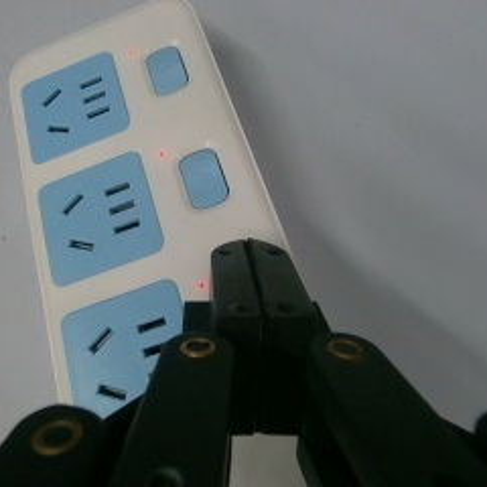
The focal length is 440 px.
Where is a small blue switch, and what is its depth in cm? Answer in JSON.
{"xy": [201, 175], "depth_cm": 12.5}
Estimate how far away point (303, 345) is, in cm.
7.4
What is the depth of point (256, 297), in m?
0.079
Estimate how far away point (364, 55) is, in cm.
15.9
